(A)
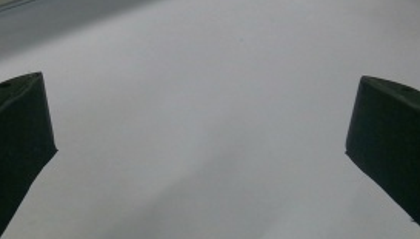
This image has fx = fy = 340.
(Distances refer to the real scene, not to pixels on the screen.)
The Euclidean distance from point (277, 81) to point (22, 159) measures 168 mm.
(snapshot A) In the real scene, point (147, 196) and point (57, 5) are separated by 154 mm, point to point.
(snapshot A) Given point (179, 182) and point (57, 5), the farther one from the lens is point (57, 5).
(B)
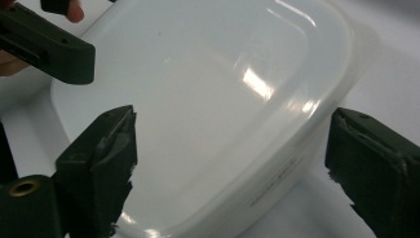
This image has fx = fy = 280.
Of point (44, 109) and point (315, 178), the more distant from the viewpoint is point (44, 109).
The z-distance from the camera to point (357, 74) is 158 mm.
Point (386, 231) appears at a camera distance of 72 mm.
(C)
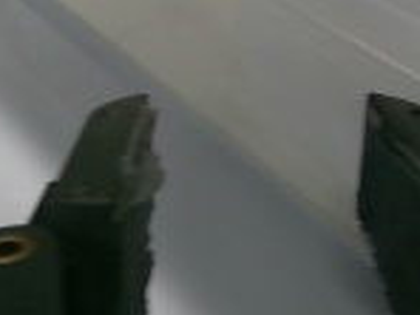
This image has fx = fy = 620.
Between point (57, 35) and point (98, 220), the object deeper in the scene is point (57, 35).
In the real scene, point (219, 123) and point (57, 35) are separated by 87 mm, point to point.
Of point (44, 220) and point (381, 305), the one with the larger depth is point (381, 305).
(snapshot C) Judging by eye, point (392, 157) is 89 mm from the camera.
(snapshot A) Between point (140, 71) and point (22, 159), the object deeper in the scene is point (140, 71).
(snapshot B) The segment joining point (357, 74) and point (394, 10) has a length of 49 mm.
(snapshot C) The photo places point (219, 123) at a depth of 185 mm.
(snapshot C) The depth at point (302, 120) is 179 mm.
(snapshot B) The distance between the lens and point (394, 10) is 166 mm.
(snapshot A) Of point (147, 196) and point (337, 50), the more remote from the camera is point (337, 50).
